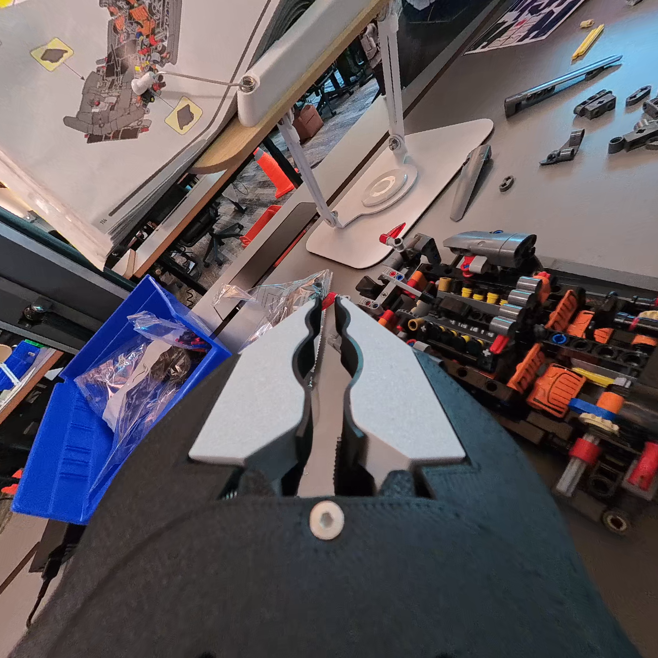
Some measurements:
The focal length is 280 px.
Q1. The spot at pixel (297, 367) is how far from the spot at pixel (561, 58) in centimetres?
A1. The distance is about 45 cm.

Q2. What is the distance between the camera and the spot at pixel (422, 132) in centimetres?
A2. The depth is 38 cm.

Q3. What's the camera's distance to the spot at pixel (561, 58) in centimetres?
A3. Roughly 30 cm.

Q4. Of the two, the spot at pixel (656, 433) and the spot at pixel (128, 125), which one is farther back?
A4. The spot at pixel (128, 125) is the more distant one.

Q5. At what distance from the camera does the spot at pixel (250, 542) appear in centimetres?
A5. Somewhere near 5 cm.

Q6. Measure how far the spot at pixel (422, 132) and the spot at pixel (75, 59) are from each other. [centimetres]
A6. The distance is about 37 cm.

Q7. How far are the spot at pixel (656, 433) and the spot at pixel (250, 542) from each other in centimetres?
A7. Straight line: 13 cm.

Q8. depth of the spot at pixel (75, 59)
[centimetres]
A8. Around 22 cm.

